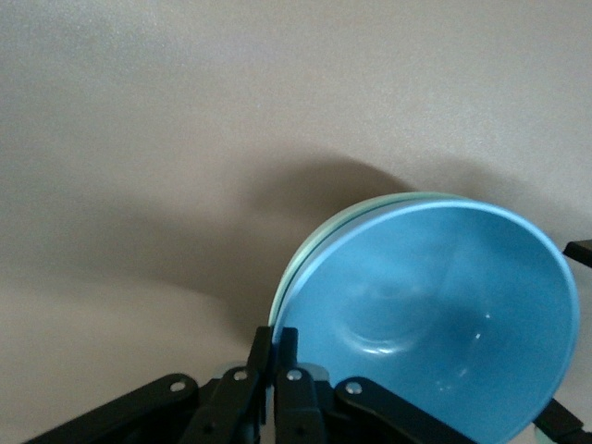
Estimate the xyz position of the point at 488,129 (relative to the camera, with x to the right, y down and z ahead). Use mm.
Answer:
(104, -53, 195)

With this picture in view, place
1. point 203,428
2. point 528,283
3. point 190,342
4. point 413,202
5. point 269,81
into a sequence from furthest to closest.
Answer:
point 190,342 > point 269,81 > point 528,283 > point 413,202 > point 203,428

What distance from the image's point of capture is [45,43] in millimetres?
163

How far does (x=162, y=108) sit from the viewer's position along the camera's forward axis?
6.95 inches

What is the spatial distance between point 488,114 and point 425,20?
0.197 ft

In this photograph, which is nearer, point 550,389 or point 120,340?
point 550,389

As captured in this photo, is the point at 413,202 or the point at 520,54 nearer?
the point at 413,202

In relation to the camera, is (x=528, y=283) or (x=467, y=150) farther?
(x=467, y=150)

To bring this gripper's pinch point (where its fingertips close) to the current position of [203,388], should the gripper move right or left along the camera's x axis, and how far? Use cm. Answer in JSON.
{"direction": "left", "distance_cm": 2.1}

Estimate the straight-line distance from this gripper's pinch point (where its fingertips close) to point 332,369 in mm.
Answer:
39

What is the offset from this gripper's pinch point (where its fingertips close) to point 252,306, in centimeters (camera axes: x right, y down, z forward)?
(-1.8, -1.4, 5.2)

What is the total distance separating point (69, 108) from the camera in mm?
173

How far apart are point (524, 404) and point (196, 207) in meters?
0.181

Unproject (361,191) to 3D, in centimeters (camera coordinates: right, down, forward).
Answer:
(3.5, -1.9, 19.9)

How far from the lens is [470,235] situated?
164mm

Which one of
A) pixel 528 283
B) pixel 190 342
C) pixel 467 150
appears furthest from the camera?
pixel 190 342

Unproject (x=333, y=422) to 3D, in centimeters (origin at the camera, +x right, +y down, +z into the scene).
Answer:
(1.1, 6.0, 10.9)

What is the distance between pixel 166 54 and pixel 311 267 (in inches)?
4.89

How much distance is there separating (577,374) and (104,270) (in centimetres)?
32.6

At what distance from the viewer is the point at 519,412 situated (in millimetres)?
155

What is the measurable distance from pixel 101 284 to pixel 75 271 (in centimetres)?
1.5

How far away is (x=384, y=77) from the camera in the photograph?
0.181 metres

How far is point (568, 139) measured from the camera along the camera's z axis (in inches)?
7.92

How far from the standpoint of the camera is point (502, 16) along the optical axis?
177mm

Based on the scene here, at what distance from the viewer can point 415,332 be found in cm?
19.4

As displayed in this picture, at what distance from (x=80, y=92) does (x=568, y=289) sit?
23.0 centimetres

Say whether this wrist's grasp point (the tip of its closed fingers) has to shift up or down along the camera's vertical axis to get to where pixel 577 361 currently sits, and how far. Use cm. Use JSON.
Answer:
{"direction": "down", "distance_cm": 3.4}
